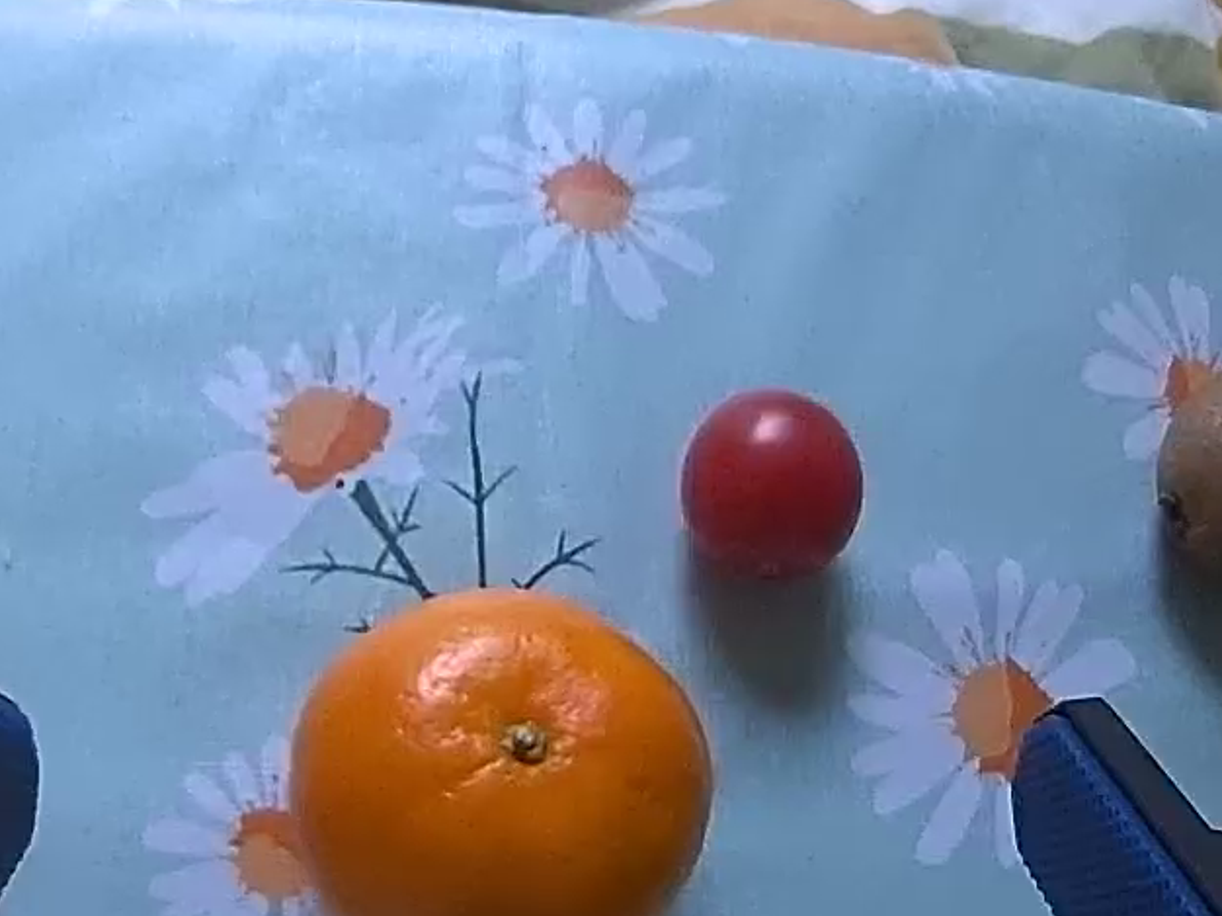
Query: Which is smaller in real life, the red fruit at pixel (x=772, y=475) or the orange at pixel (x=500, y=774)?
Result: the red fruit
Query: Seen in the photo, is the red fruit at pixel (x=772, y=475) positioned left or right of the orange at pixel (x=500, y=774)?
Result: right
Query: Vertically in the image, from the red fruit at pixel (x=772, y=475) to the orange at pixel (x=500, y=774): up or down?
Result: down
